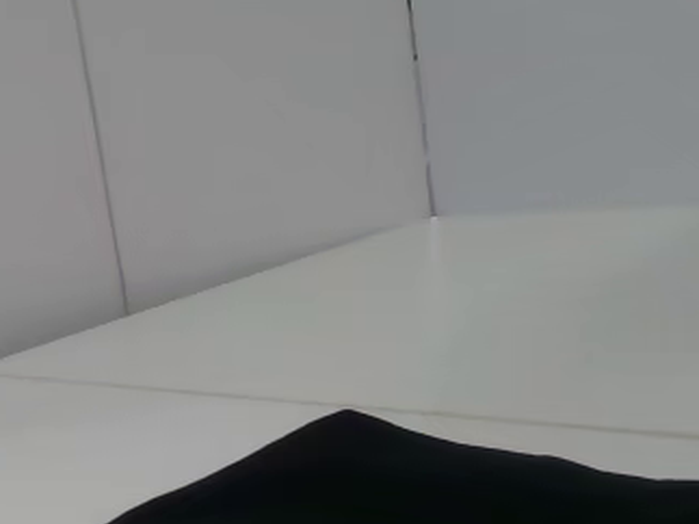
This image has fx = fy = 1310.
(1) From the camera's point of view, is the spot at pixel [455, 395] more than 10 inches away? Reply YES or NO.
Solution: YES
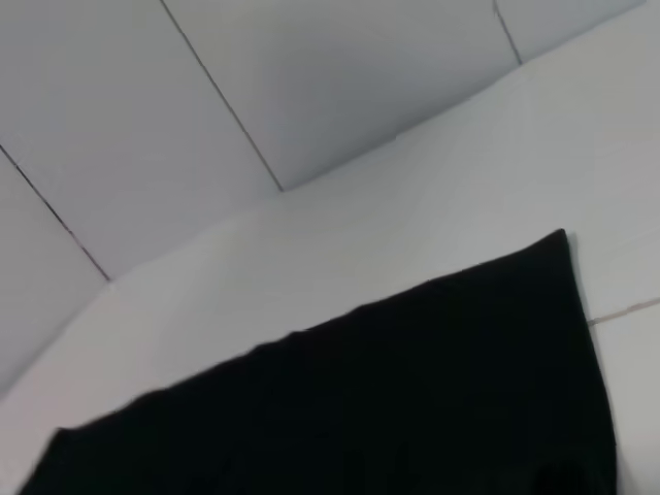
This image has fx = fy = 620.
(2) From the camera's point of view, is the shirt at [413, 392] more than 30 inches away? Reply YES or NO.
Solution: NO
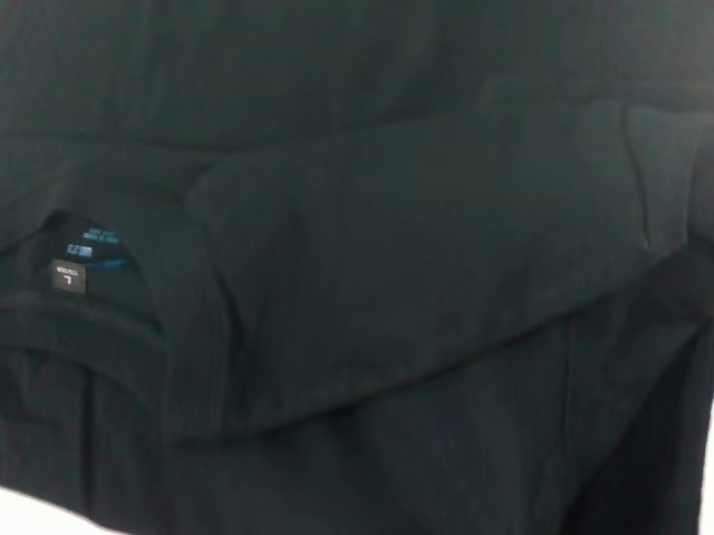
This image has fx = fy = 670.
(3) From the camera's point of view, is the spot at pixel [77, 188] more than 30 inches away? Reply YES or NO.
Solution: NO
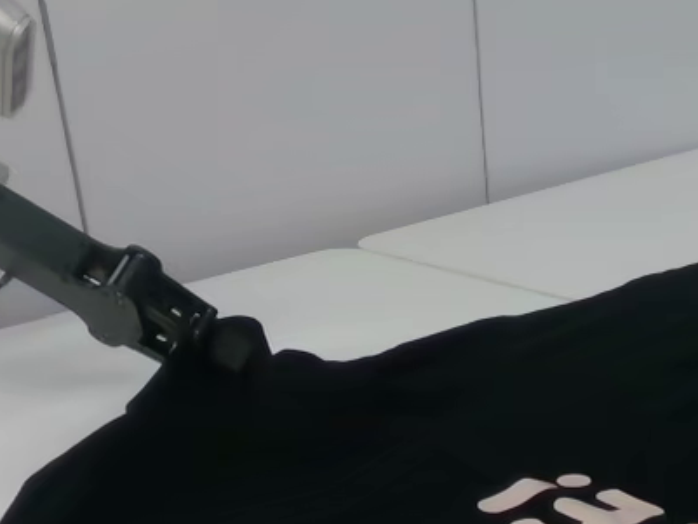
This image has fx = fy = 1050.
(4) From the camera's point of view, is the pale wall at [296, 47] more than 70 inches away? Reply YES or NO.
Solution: NO
